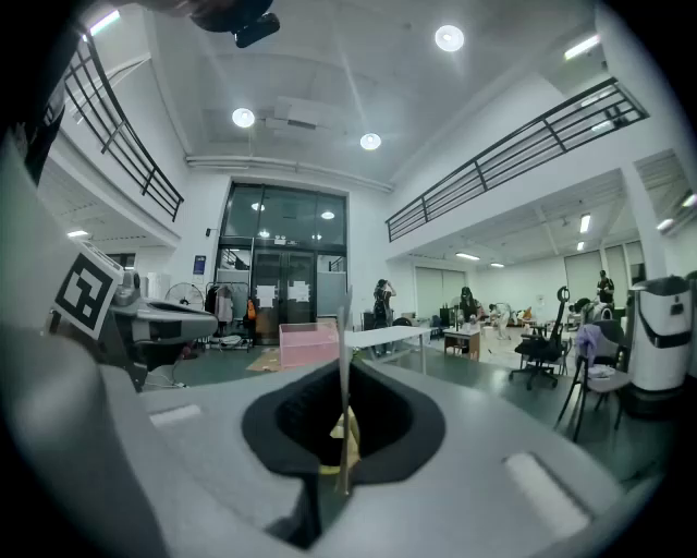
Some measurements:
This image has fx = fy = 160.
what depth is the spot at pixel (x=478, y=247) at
About 3.92 meters.
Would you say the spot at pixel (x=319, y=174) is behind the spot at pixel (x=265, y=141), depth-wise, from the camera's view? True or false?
True.
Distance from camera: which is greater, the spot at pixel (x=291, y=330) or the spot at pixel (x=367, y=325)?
The spot at pixel (x=367, y=325).
